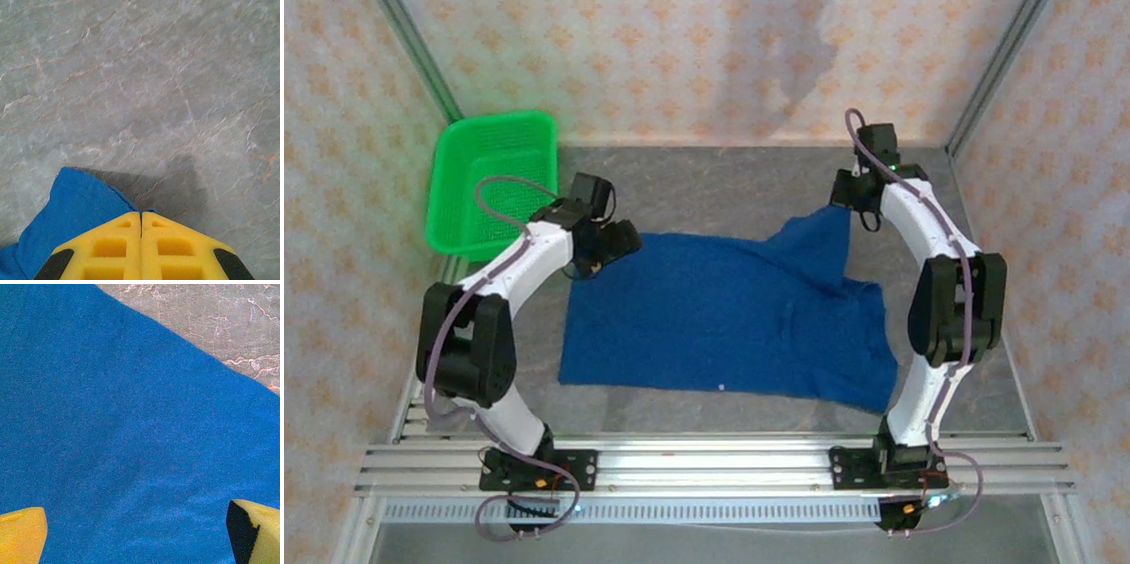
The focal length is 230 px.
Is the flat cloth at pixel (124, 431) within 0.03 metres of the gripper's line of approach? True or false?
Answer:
True.
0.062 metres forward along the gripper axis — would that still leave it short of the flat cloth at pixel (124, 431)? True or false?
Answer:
True.
